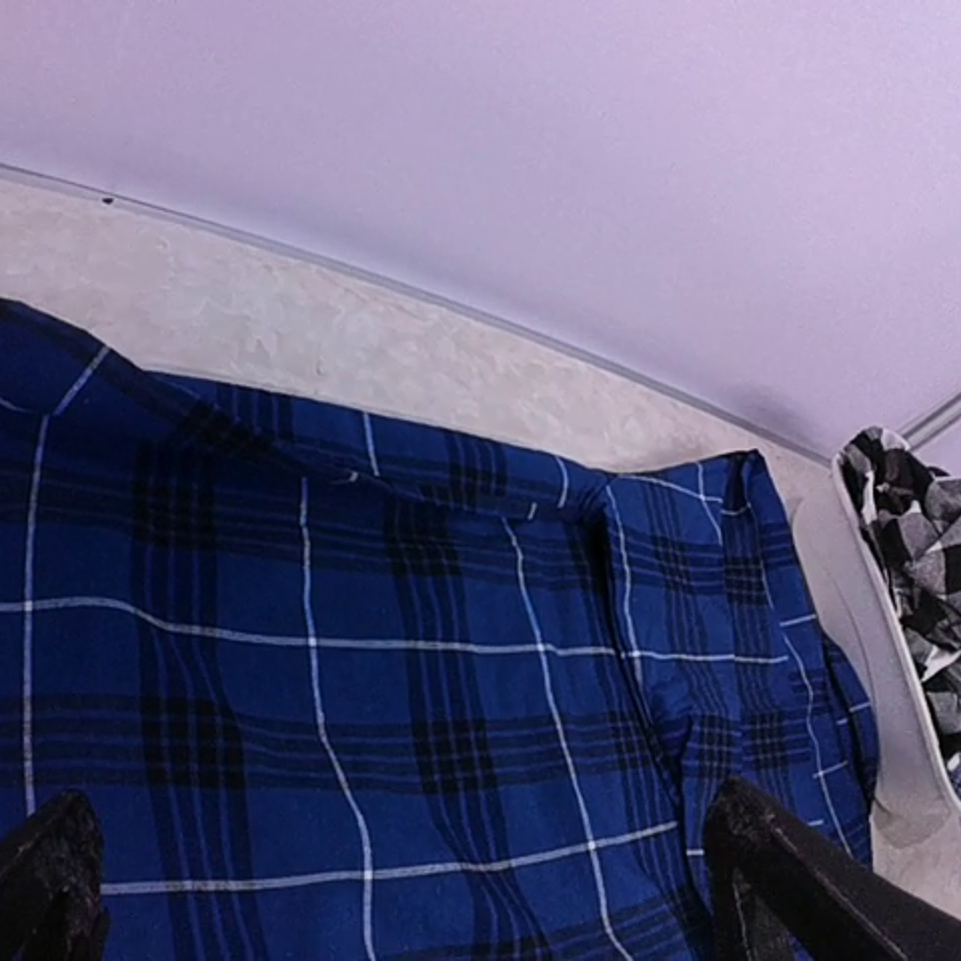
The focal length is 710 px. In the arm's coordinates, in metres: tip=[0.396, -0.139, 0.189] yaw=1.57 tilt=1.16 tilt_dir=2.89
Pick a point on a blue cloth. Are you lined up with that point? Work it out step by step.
Blue cloth: pixel (387, 689)
Going straight down, the gripper lands at: (172, 882)
Error right in the picture ≈ 0.091 m
Error up in the picture ≈ 0.093 m
Picture right, in the arm's axes = (cos(yaw), sin(yaw)) = (cos(1.57), sin(1.57)) = (0.001, 1.000)
Picture up, in the arm's axes = (-sin(yaw), cos(yaw)) = (-1.000, 0.001)
Move = error right × picture right + error up × picture up = 0.091 × (0.001, 1.000) + 0.093 × (-1.000, 0.001) = (-0.093, 0.091) m
New position = tip + move = (0.396, -0.139) + (-0.093, 0.091) = (0.303, -0.048) m
Distance to move = √((-0.093)² + 0.091²) = 0.130 m
Lined up (within 0.02 m)? 0.130 ≥ 0.02, so no
